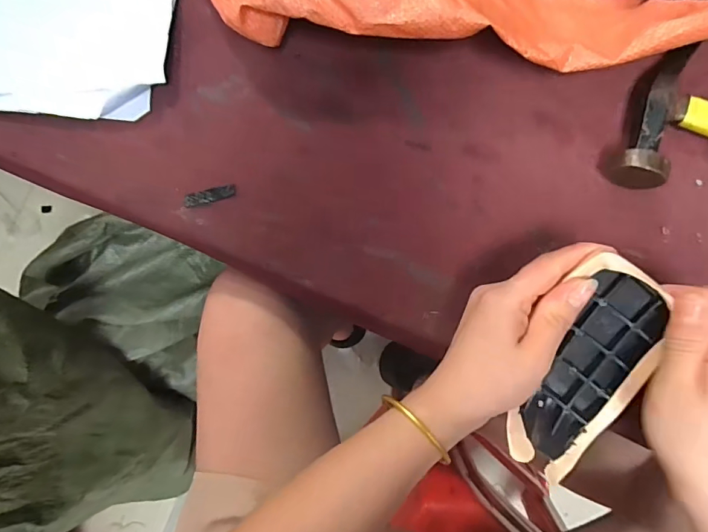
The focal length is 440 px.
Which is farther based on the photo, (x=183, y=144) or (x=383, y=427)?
(x=183, y=144)

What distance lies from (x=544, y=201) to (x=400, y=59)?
0.506ft

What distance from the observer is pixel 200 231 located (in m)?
0.348

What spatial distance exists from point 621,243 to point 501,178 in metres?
0.097

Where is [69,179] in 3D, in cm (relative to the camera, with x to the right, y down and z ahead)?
(-23.5, -7.1, 36.4)

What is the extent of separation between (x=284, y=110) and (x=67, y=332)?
0.479 m

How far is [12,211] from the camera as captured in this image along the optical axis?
105.1 centimetres

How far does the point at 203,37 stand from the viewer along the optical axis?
14.03 inches

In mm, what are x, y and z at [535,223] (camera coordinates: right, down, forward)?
(135, -32, 328)

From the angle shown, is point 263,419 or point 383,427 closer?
point 383,427

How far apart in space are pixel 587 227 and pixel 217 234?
0.279 metres

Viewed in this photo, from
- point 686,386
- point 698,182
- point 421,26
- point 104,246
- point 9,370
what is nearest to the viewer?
point 686,386

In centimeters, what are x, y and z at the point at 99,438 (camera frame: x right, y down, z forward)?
(-37.3, 25.3, 64.8)

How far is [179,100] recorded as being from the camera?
357 mm

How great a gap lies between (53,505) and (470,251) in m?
0.631

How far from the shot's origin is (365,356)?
3.300 ft

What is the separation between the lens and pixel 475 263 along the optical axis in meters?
0.325

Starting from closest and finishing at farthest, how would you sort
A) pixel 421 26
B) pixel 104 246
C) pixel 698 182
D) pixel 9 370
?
pixel 421 26 → pixel 698 182 → pixel 9 370 → pixel 104 246

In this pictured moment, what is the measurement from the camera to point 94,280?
2.292 ft

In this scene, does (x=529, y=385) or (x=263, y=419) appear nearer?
(x=529, y=385)

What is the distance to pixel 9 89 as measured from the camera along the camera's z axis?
1.192ft

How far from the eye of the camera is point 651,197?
1.054 feet

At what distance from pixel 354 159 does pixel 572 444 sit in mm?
251
